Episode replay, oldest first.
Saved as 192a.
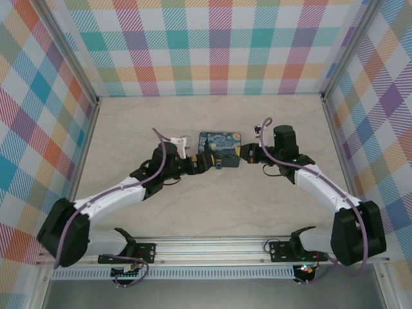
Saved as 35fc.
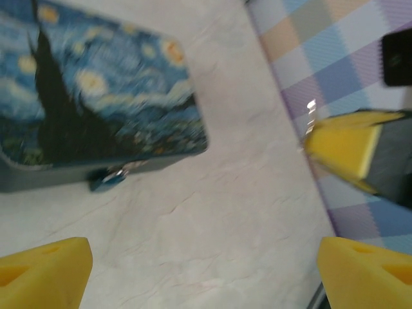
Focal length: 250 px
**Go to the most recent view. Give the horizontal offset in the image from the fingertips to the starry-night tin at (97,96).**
Probably 7.8 cm left.

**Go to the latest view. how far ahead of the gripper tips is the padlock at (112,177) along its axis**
Approx. 12.1 cm.

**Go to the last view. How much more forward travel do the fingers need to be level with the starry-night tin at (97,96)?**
11.8 cm or so.

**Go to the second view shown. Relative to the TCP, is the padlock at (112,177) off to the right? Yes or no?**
no

